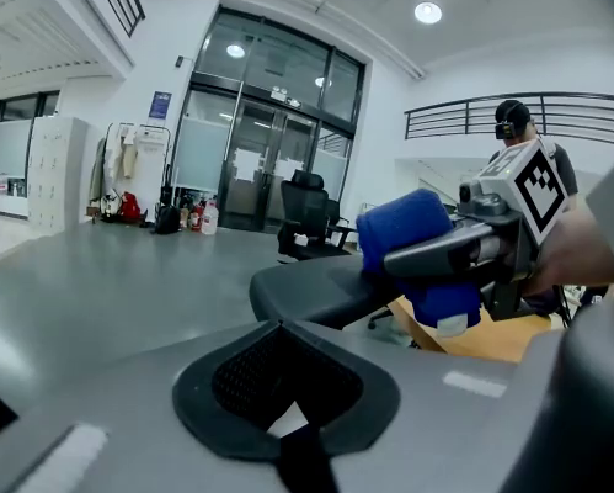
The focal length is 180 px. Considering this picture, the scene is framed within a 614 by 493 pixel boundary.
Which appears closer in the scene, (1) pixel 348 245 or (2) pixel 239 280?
(2) pixel 239 280

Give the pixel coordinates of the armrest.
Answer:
[314, 290]

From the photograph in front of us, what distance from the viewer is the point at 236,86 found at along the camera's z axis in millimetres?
2402

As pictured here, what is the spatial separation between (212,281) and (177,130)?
266.4cm

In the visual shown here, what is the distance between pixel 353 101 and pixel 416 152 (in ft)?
5.945

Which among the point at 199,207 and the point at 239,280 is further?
the point at 199,207

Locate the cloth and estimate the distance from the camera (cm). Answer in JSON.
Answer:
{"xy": [409, 229], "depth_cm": 16.2}

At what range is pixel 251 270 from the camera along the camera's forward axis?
6.409 feet

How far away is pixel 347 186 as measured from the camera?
3936 mm

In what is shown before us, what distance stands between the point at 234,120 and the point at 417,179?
470.5 centimetres

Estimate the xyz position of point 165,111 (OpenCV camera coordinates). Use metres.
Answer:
(-2.071, -2.035, 1.881)

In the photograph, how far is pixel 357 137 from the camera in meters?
3.658

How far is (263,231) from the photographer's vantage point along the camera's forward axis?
355.3cm

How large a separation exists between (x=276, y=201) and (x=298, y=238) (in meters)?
2.125

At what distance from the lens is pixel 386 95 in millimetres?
3437

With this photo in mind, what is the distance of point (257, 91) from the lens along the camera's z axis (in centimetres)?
257.1

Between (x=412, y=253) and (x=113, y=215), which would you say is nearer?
(x=412, y=253)

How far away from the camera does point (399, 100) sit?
359.7cm

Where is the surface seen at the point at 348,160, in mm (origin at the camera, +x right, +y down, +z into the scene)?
(973, -1894, 3916)
